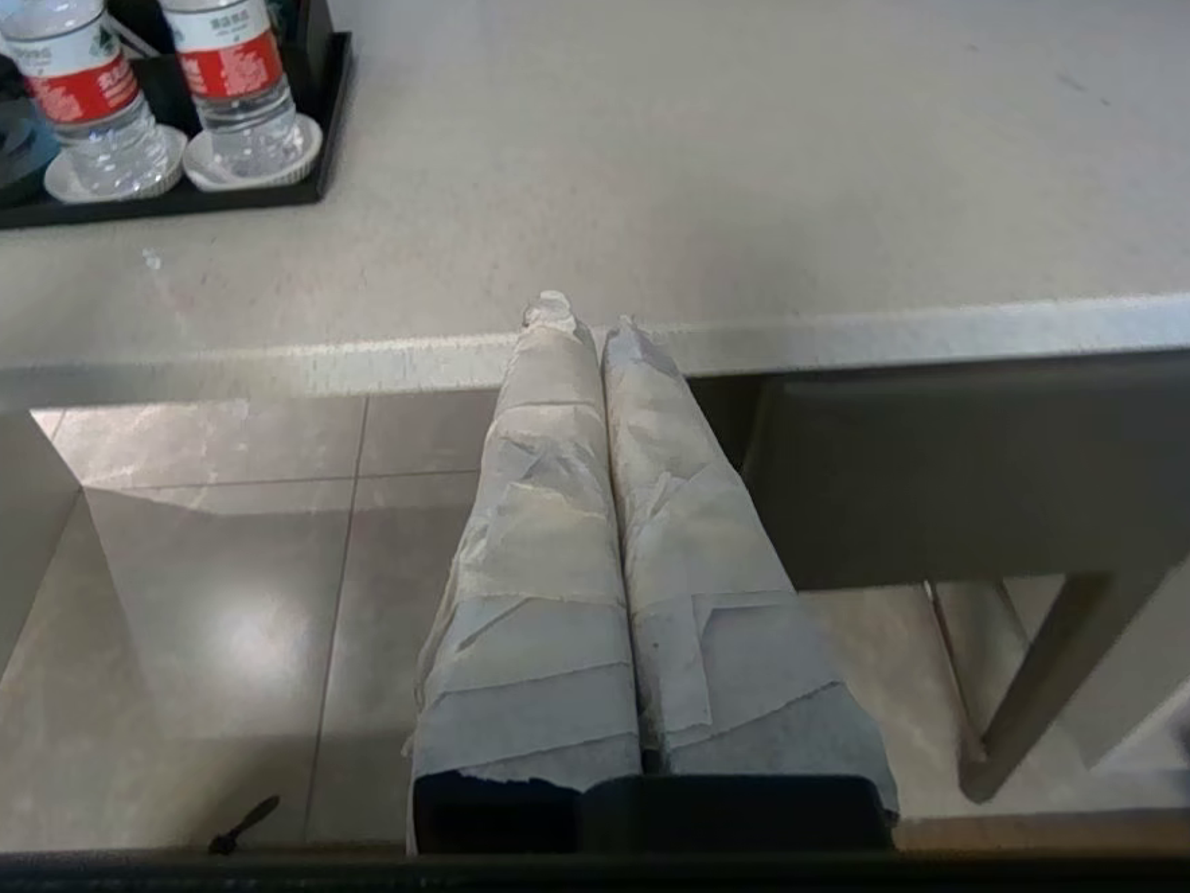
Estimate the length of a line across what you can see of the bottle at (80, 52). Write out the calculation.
Actual size ≈ 6.0 cm
Edge pixels: (26, 76), (116, 38)
Apparent size = sqrt((116 - 26)^2 + (76 - 38)^2) = 98 px
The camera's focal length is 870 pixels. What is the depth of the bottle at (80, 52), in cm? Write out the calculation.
Distance = focal length * actual size / apparent size = 870 * 6.0 / 98 = 53.3 cm
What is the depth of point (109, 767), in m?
1.162
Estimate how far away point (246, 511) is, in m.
1.431
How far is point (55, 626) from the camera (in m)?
1.309
